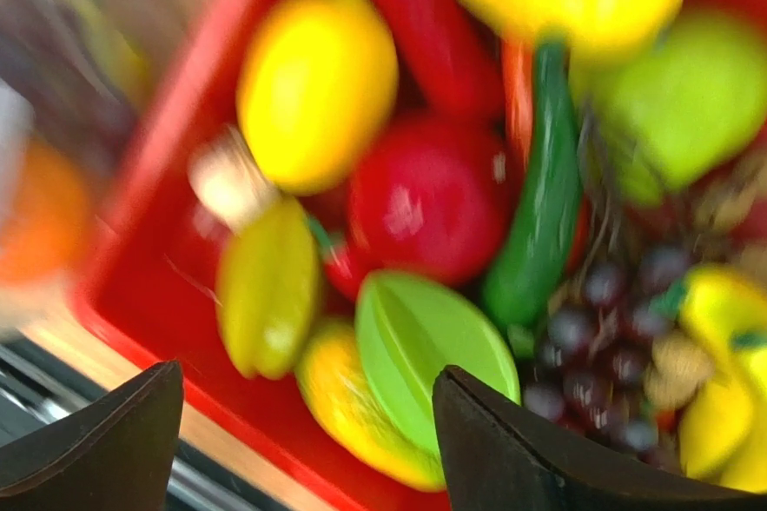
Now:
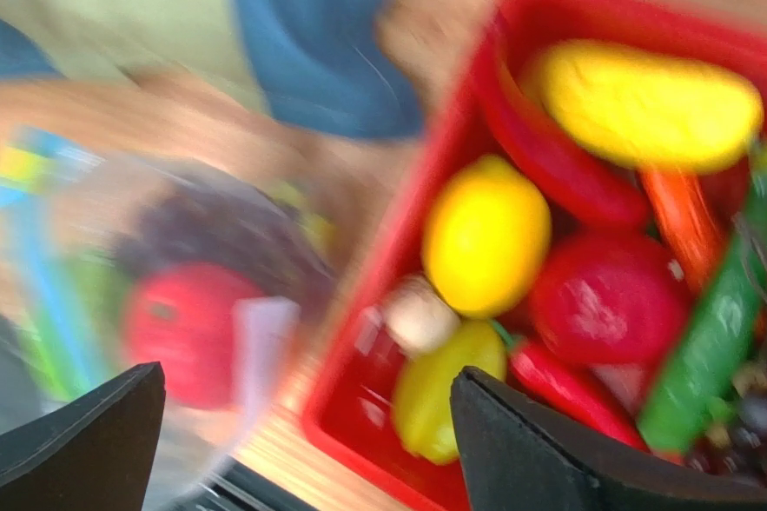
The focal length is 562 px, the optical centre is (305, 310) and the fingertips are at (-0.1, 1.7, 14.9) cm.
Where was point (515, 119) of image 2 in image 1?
out of view
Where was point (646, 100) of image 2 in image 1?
out of view
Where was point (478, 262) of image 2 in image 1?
[302, 121]
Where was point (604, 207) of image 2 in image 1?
[454, 80]
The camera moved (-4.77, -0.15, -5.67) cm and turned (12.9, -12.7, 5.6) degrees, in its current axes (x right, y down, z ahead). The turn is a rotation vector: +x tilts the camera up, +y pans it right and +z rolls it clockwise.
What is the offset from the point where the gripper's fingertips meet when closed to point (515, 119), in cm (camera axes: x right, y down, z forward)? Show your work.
Same point in image 1: out of view, so can't triangulate
Depth by eye ≈ 29.2 cm
Right of the camera = (x − centre x) × depth / focal length = (515 − 305) × 29.2 / 562 = 10.9 cm
Down from the camera = (y − centre y) × depth / focal length = (119 − 310) × 29.2 / 562 = -9.9 cm
From the fingertips = (right, down, depth) − fingertips = (10.9, -9.9, 29.2) − (-0.1, 1.7, 14.9) = (11.0, -11.6, 14.3) cm
Between the fingers? no
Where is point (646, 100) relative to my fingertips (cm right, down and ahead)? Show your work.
Same point in image 1: out of view, so can't triangulate
Depth by eye ≈ 26.8 cm
Right of the camera ≈ 16.5 cm
Down from the camera ≈ -10.2 cm
From the fingertips = (right, down, depth) − fingertips = (16.5, -10.2, 26.8) − (-0.1, 1.7, 14.9) = (16.6, -11.9, 11.9) cm
Between the fingers? no
